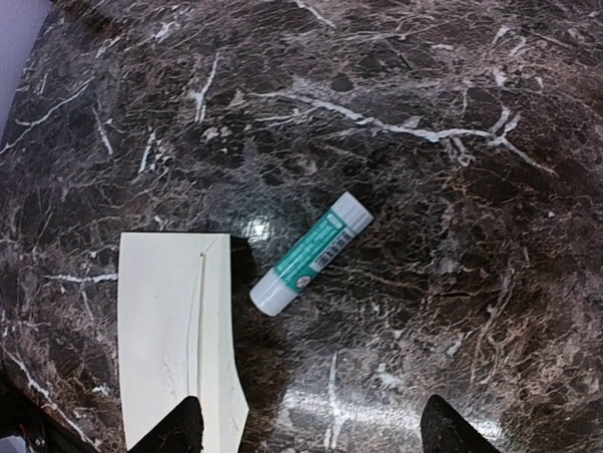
**Question:** Drawing a vertical line through the envelope, how many of the small white cap at (270, 295) and the envelope lie strictly to its right in the picture: one or none?
**Answer:** One

**Question:** Shove the small white cap at (270, 295) away from the envelope: does it go left or right in this picture?
**Answer:** Right

